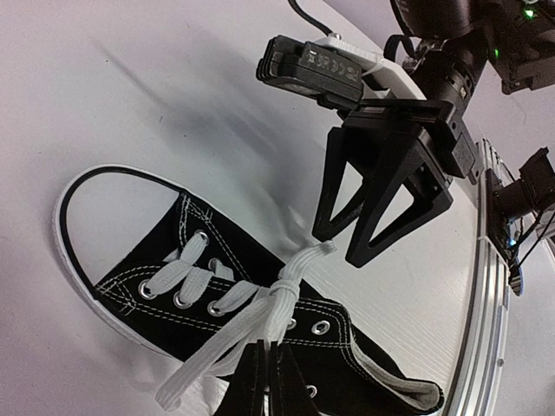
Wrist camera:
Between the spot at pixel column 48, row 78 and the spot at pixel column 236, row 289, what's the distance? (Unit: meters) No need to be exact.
0.22 meters.
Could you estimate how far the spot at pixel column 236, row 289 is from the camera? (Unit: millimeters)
131 millimeters.
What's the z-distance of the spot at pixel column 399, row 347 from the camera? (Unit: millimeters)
220 millimeters.
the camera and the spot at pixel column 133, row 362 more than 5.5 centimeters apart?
Yes.
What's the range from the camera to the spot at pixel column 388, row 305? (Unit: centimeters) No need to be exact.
23 centimeters.
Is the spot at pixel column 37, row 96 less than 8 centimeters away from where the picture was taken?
No.
